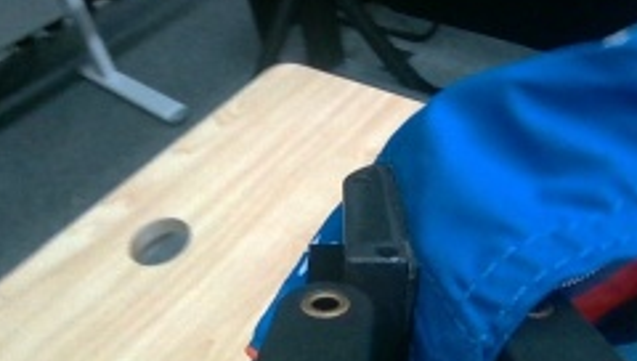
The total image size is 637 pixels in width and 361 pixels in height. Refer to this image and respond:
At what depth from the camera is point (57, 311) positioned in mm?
429

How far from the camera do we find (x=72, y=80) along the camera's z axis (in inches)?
74.09

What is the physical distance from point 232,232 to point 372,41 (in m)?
1.145

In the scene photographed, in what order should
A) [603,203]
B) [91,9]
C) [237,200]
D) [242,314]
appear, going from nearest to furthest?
1. [603,203]
2. [242,314]
3. [237,200]
4. [91,9]

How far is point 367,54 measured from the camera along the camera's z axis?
66.08 inches

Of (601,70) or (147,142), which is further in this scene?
(147,142)

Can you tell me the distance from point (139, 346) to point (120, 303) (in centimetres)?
4.3

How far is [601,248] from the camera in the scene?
7.0 cm

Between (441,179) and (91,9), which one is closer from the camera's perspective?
(441,179)

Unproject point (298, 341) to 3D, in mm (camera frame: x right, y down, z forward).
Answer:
(-2, 19, 67)

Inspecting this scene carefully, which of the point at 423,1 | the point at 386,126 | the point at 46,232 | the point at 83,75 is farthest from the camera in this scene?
the point at 83,75

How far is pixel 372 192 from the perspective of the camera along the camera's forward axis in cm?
10.0

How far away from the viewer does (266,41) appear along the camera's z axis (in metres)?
1.527

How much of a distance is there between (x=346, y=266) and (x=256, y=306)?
1.100 feet

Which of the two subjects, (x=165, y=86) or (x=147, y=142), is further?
(x=165, y=86)

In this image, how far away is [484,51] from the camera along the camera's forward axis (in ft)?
5.171

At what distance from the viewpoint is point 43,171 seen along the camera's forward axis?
1.560 meters

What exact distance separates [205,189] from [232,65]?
4.366 feet

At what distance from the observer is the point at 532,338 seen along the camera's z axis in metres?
0.067

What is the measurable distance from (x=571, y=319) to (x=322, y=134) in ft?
1.521

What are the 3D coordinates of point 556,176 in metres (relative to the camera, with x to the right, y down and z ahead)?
(0.033, -0.001, 0.079)

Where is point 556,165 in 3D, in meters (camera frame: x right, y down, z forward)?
(0.033, -0.002, 0.079)
